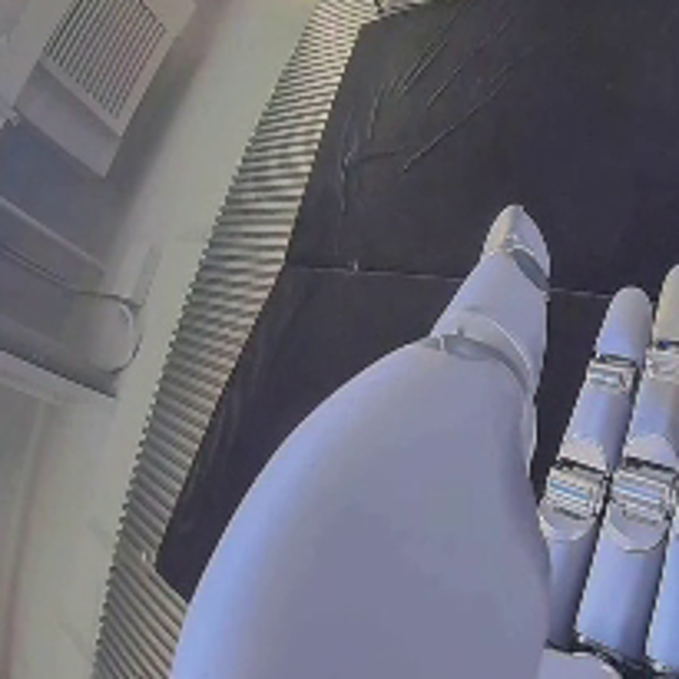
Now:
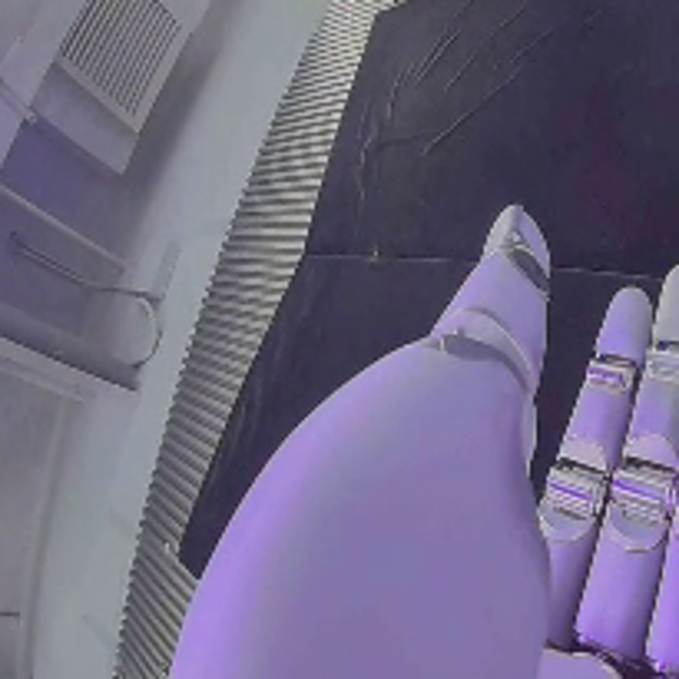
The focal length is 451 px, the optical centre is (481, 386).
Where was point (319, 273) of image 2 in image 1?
[299, 285]
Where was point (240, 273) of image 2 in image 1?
[222, 282]
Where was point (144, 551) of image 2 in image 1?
[121, 560]
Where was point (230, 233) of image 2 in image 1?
[210, 241]
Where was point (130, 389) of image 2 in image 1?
[109, 395]
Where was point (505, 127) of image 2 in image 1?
[485, 145]
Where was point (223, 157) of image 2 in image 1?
[206, 163]
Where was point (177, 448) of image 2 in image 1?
[155, 458]
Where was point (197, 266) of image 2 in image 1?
[177, 273]
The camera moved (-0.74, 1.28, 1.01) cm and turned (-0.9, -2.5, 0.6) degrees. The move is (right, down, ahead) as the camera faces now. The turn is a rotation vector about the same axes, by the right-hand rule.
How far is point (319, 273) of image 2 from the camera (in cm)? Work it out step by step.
Match in image 1: (299, 285)
Lens distortion: too large to triangulate
Depth by eye ≈ 112.4 cm
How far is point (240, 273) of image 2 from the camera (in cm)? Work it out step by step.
Match in image 1: (222, 282)
Lens distortion: too large to triangulate
Depth by eye ≈ 138.3 cm
